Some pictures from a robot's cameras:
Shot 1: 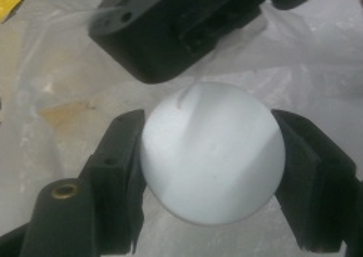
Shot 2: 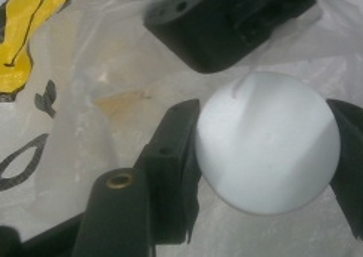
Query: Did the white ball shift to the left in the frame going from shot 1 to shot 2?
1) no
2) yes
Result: 1)
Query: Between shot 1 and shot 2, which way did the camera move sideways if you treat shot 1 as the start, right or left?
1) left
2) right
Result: 1)
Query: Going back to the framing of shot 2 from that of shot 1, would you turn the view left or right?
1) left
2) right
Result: 1)
